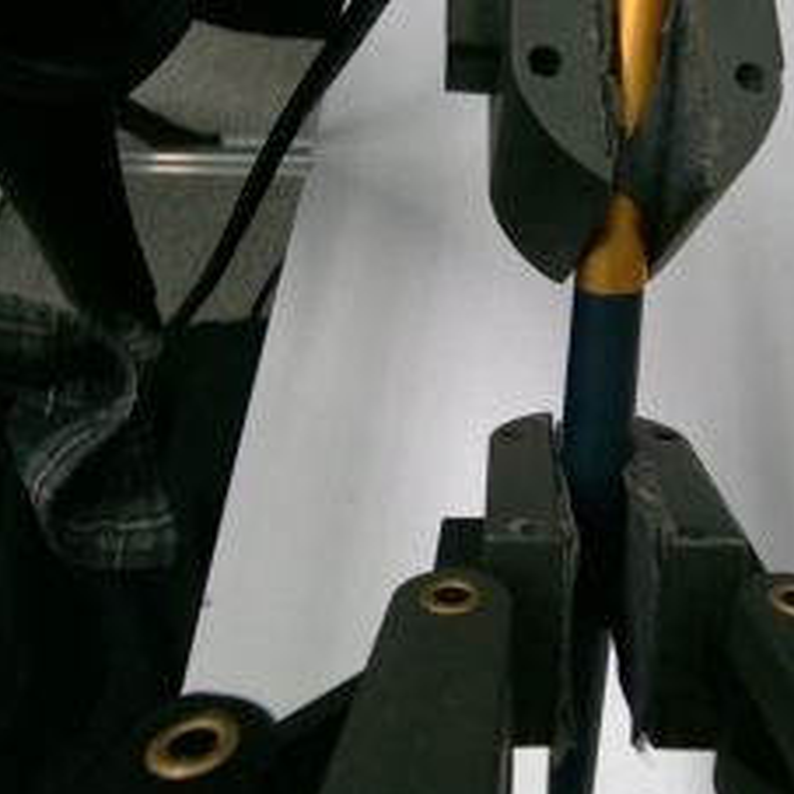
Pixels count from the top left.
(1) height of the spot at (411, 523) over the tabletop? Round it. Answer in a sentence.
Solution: Its height is 0 cm.
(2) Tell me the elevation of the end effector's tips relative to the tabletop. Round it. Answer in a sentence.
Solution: The drop is 14 cm.
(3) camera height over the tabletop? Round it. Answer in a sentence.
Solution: The camera is at 25 cm.
